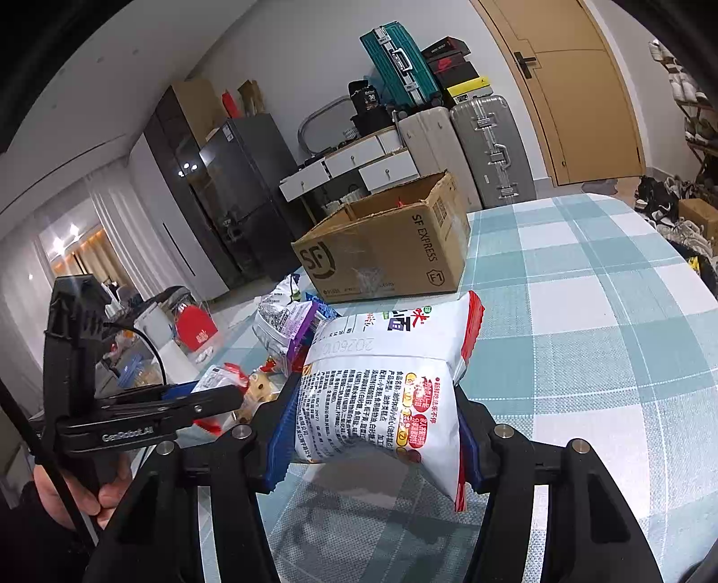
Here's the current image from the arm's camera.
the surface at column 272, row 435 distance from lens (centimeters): 8
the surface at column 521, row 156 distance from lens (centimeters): 134
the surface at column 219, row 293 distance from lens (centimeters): 337
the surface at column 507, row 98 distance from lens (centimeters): 147
